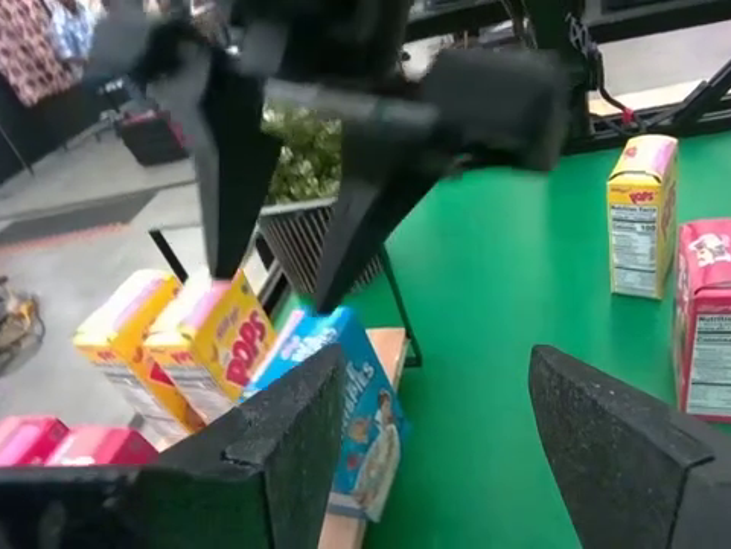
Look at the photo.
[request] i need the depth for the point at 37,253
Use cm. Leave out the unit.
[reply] 337.5
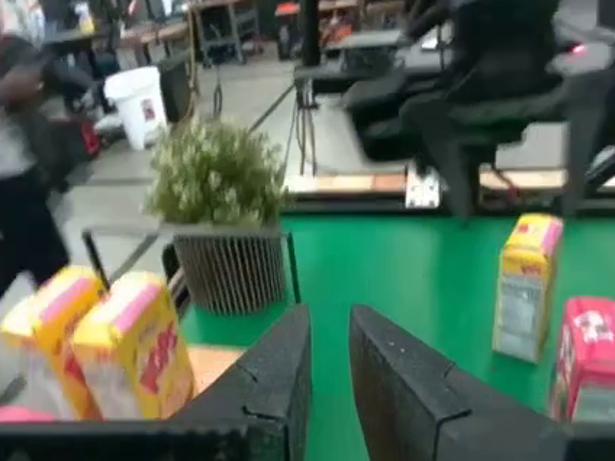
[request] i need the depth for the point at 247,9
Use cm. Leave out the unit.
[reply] 542.7
